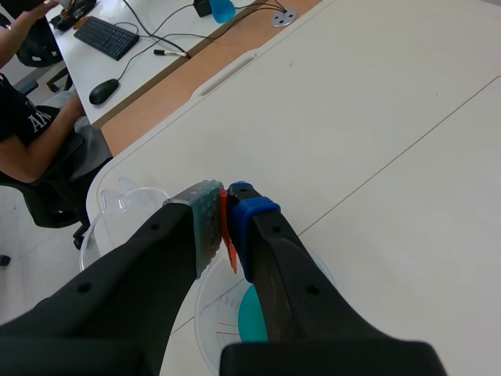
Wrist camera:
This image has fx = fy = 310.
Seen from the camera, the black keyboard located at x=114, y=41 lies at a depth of 105.9 centimetres.
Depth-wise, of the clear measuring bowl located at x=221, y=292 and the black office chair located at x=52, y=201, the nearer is the clear measuring bowl.
